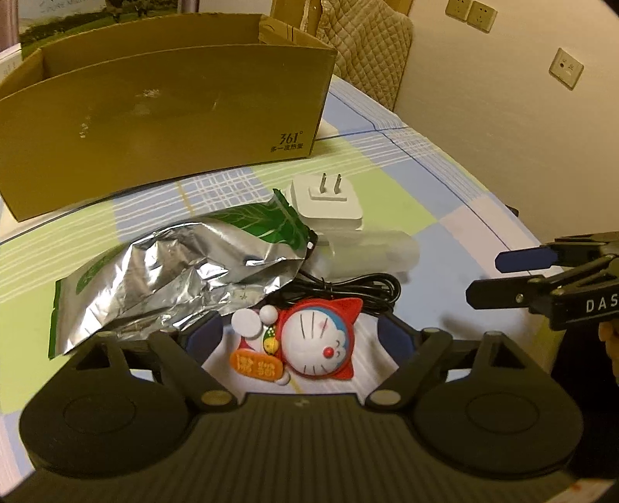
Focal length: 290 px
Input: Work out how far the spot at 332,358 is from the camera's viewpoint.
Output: 5.4in
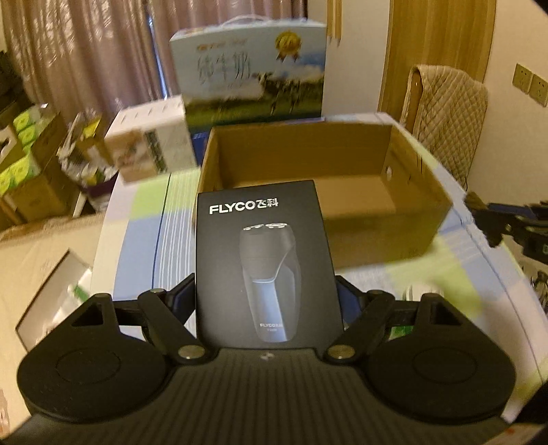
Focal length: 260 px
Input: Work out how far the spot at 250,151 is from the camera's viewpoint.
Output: 17.5in
